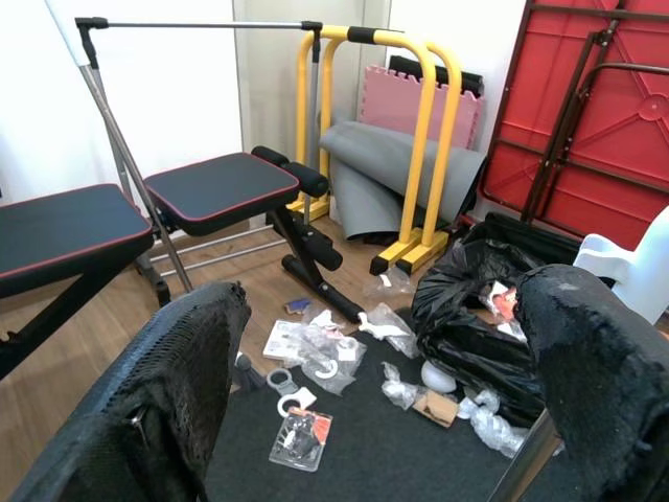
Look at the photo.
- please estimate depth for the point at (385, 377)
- ~109.2 centimetres
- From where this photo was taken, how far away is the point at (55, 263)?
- ~75.0 centimetres
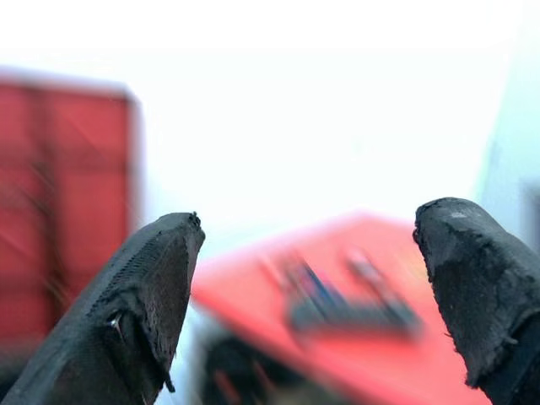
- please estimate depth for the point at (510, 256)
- ~6.5 centimetres
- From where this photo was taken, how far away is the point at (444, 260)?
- ~8.3 centimetres
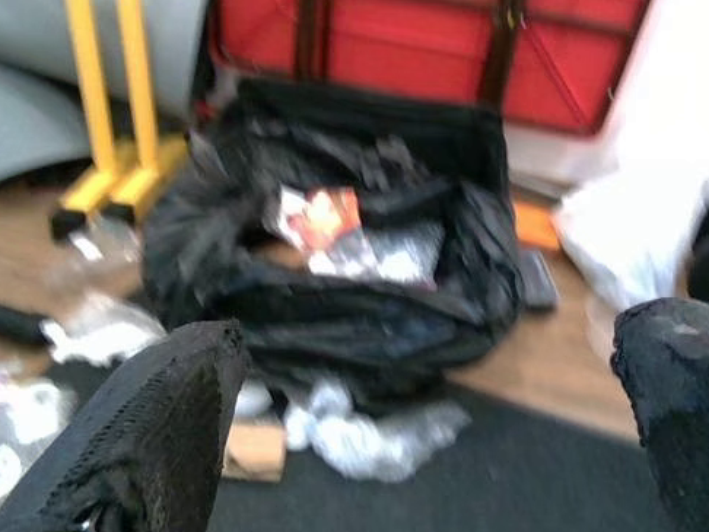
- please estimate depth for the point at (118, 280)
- ~100.4 centimetres
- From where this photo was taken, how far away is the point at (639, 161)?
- ~111.1 centimetres
